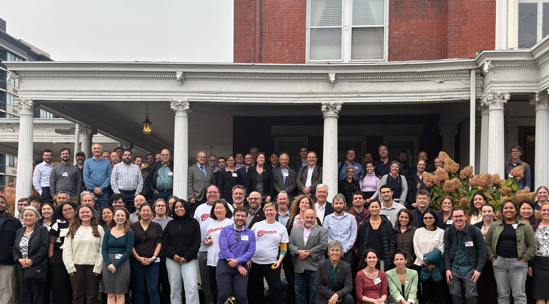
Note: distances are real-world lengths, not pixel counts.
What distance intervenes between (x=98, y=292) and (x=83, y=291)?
0.27 metres

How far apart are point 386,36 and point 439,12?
150 cm

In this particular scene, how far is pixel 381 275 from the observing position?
804cm

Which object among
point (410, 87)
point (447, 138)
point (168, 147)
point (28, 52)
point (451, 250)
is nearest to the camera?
point (451, 250)

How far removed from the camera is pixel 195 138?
20.0 metres

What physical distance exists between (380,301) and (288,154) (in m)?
8.31

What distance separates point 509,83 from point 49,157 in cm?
918

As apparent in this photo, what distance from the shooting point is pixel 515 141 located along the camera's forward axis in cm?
1451

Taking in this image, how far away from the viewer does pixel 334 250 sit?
8022 mm

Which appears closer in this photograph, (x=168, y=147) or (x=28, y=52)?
(x=168, y=147)

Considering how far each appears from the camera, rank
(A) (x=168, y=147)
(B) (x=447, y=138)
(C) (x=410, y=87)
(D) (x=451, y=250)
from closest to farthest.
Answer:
(D) (x=451, y=250)
(C) (x=410, y=87)
(B) (x=447, y=138)
(A) (x=168, y=147)

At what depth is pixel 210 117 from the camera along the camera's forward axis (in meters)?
16.0

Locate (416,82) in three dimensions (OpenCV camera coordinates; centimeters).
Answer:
(298, -145, 1221)

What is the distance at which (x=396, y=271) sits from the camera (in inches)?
322

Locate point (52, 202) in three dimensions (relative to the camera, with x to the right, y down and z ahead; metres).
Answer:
(-4.26, 0.97, 11.33)

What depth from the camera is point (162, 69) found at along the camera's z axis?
12249mm

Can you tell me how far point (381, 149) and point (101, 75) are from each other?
6.05 metres

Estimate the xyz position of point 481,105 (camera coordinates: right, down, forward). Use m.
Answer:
(4.26, -0.95, 11.99)

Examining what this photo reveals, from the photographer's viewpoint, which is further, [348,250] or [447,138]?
[447,138]

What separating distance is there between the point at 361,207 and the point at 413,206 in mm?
1387

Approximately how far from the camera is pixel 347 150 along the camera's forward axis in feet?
53.8

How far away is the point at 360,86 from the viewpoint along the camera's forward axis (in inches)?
486
